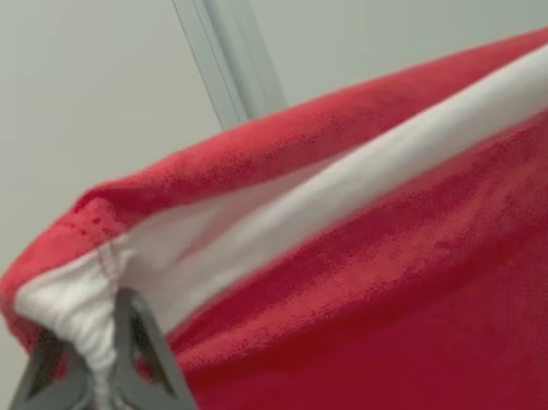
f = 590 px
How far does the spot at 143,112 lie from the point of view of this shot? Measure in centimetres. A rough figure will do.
46 centimetres from the camera.
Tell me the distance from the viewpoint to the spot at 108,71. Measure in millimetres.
The camera is 453 millimetres from the spot at 108,71.
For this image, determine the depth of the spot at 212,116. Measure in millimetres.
Maybe 496 millimetres.
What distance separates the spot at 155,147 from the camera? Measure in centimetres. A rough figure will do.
About 47 centimetres.
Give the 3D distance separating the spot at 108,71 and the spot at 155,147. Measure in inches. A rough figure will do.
3 inches
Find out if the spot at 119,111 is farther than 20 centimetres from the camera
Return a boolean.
true
